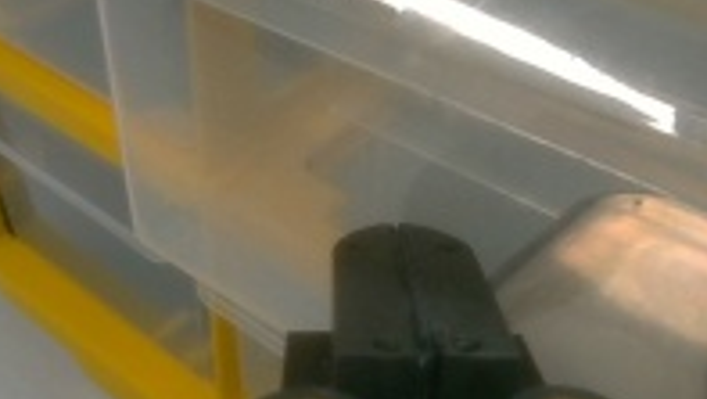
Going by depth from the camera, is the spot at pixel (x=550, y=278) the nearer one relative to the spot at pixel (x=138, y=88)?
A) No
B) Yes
B
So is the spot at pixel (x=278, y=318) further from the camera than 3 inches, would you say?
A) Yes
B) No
A
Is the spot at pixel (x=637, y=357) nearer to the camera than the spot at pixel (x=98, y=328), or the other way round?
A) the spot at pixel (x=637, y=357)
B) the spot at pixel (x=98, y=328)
A
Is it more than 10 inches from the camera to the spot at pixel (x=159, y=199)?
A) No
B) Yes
A
